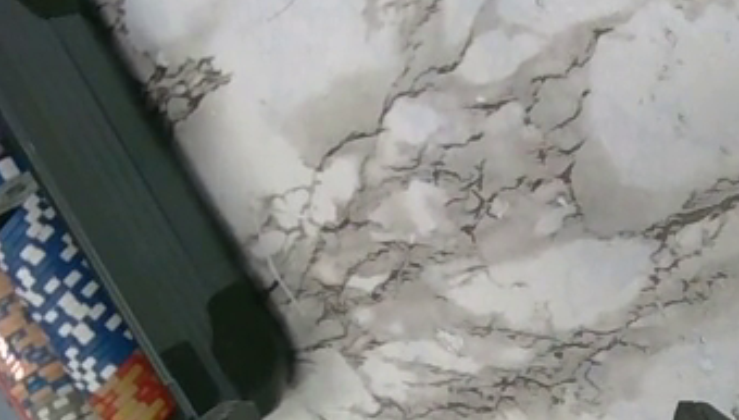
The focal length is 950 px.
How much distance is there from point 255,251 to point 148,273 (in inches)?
1.57

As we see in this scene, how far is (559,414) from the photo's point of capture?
0.277 metres

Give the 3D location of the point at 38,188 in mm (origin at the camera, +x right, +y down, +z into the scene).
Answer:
(-113, -7, 346)

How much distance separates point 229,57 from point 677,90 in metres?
0.164

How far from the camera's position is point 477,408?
0.302 metres

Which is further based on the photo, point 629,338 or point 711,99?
point 629,338

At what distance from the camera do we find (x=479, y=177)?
0.267m

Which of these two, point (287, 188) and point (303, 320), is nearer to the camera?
point (287, 188)

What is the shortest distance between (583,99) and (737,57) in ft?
0.140

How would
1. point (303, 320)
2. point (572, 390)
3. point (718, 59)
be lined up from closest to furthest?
1. point (718, 59)
2. point (572, 390)
3. point (303, 320)

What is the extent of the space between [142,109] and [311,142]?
9.2 centimetres

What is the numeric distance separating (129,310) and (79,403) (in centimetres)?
7.0

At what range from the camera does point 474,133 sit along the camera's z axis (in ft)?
0.859

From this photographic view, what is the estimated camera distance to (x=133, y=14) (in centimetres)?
35.8

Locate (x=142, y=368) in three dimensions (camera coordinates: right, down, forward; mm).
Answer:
(-78, 56, 339)

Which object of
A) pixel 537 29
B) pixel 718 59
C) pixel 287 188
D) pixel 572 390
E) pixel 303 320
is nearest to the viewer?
pixel 718 59

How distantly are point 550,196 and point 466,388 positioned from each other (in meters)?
0.082

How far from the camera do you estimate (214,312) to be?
0.346m

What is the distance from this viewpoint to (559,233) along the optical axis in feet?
0.829

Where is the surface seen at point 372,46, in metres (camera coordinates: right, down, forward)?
(0.002, -0.046, 0.278)

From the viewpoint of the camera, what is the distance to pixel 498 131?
0.256 m

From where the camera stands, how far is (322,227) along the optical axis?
0.325 metres

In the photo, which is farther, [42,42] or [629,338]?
[42,42]
